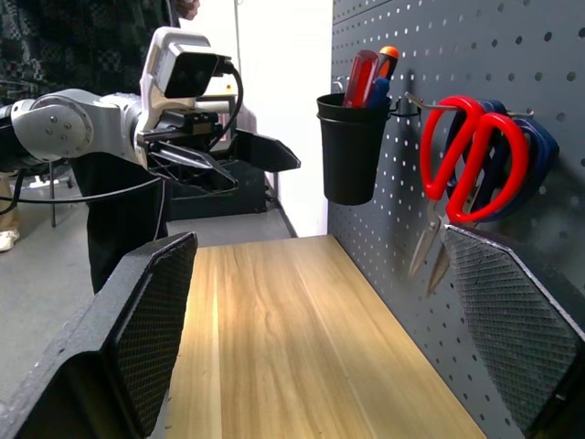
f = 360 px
range to the spot at pixel column 547, row 147	21.0 cm.
viewer distance to the spot at pixel column 371, row 274	54.4 cm.
the spot at pixel column 267, row 146 z-depth	32.9 cm.
the spot at pixel column 177, row 64 distance from viewpoint	25.4 cm.
